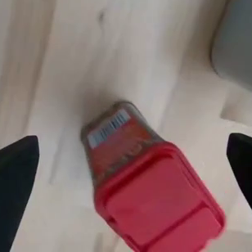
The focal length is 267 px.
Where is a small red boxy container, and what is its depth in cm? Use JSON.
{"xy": [148, 182], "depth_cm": 11.9}
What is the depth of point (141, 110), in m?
0.196
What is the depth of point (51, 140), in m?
0.191
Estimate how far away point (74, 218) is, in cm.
21.2
